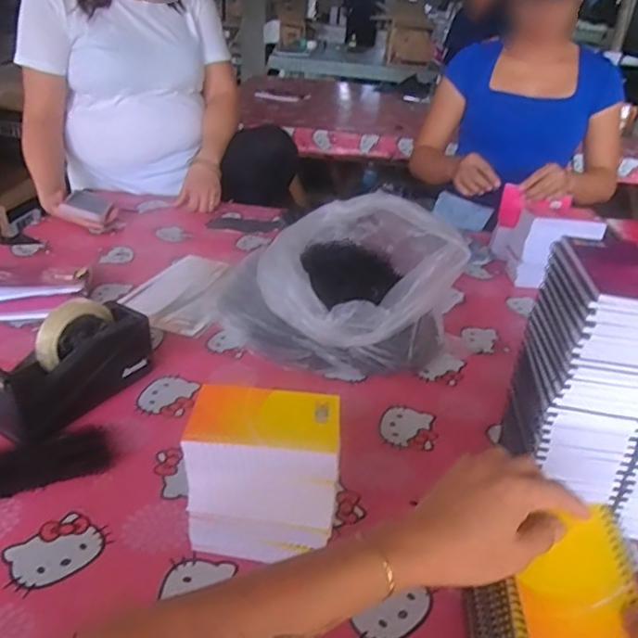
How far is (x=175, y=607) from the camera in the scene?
0.33 m

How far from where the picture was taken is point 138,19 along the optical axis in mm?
1399

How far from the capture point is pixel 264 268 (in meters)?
0.86

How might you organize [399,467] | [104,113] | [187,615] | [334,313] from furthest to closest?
1. [104,113]
2. [334,313]
3. [399,467]
4. [187,615]

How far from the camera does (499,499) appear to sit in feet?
1.27

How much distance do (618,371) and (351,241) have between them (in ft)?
1.72

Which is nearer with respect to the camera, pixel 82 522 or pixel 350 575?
pixel 350 575

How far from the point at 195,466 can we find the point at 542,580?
28.6 centimetres

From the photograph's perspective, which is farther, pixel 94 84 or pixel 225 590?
pixel 94 84

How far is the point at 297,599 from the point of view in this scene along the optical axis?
34.4 centimetres

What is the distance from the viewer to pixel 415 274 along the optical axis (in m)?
0.84

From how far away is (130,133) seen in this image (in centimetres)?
140.9

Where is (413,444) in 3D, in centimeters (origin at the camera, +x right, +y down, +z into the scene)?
(11.8, 15.8, 71.9)

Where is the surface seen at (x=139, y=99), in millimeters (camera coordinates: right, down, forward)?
(-429, -524, 1366)

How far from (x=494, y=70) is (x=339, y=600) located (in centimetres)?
132.3

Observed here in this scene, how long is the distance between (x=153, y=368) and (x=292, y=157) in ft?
2.68

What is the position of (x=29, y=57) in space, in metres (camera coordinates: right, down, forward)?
(-0.698, -0.628, 1.375)

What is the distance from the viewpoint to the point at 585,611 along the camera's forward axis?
0.39m

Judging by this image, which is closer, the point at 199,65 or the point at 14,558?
the point at 14,558

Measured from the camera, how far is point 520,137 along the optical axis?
4.608 ft

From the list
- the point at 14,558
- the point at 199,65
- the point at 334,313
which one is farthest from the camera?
the point at 199,65

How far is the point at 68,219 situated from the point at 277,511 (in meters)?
0.94

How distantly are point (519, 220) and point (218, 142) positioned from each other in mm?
767
